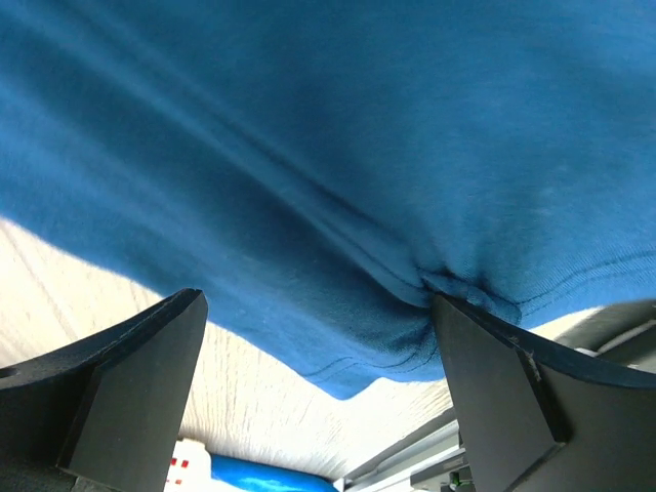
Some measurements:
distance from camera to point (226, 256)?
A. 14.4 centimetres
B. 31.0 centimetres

A. 14.4 centimetres

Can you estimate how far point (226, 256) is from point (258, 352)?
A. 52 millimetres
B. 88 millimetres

B. 88 millimetres

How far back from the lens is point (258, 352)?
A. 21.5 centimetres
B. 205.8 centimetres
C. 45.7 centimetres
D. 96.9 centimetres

A. 21.5 centimetres

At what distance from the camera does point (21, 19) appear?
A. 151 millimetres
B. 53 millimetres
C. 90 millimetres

C. 90 millimetres

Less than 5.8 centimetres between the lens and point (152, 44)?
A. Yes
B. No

B. No

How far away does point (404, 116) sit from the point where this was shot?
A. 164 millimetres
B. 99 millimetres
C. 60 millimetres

B. 99 millimetres

